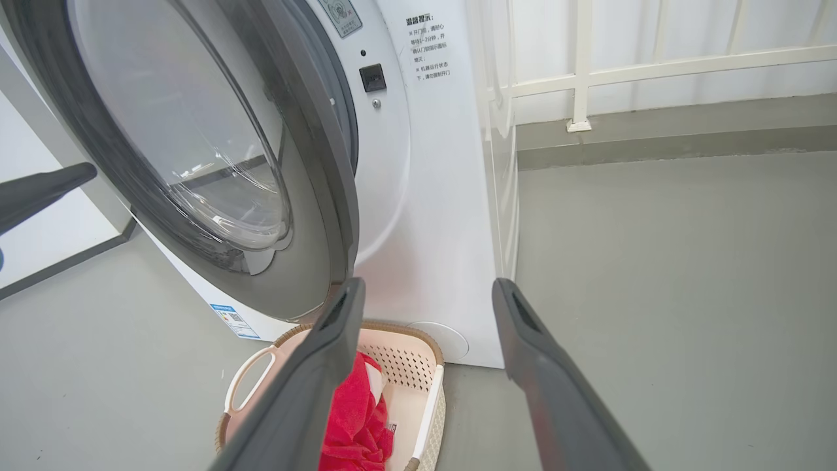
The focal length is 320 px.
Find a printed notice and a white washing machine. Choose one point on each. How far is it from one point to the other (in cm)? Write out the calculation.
Printed notice: at (426, 28), depth ≈ 25.8 cm
White washing machine: at (291, 128), depth ≈ 20.5 cm
Gap across the image ≈ 13.2 cm
Depth gap = 25.8 - 20.5 = 5.3 cm
Total distance = sqrt(gap across the image^2 + depth gap^2) = sqrt(13.2^2 + 5.3^2) = 14.2 cm
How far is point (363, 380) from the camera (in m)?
0.439
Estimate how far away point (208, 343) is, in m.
0.752
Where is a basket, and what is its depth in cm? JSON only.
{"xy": [402, 347], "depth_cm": 48.1}
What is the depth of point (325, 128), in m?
0.201
